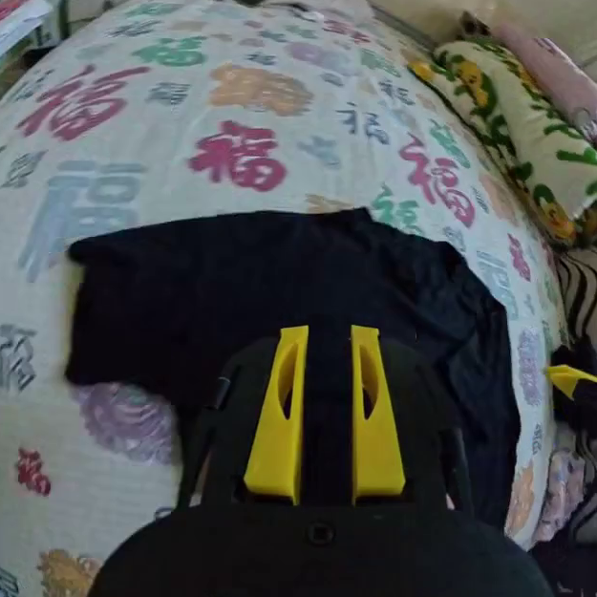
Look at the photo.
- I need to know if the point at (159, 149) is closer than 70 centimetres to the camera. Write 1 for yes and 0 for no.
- 1
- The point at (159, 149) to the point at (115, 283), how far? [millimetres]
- Roughly 196 millimetres.
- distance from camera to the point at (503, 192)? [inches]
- Close to 26.4 inches.
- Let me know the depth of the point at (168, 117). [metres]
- 0.325 metres.
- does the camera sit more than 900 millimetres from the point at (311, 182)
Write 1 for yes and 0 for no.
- 0
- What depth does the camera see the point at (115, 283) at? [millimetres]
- That's 230 millimetres.
